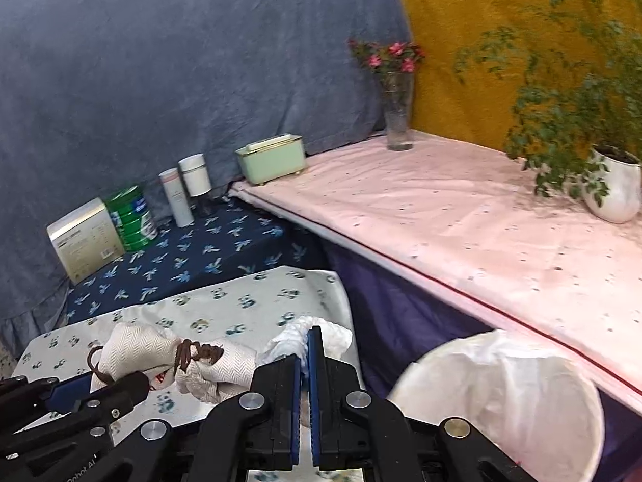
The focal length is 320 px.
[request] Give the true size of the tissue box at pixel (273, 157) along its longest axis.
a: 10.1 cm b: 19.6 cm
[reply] b
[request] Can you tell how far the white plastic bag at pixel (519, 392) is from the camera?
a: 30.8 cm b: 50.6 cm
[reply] a
